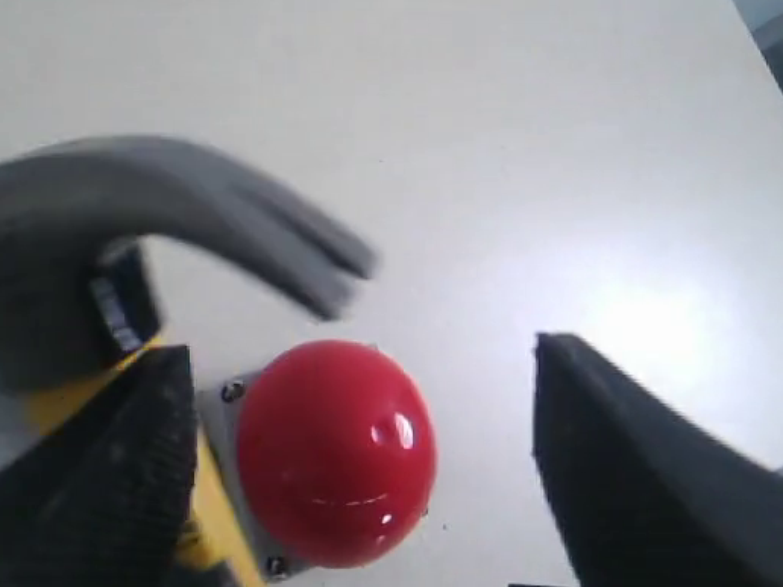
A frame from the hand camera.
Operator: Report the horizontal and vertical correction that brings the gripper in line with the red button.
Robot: 0.8 cm left, 12.4 cm down
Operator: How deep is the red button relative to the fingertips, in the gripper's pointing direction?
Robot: about 14.1 cm
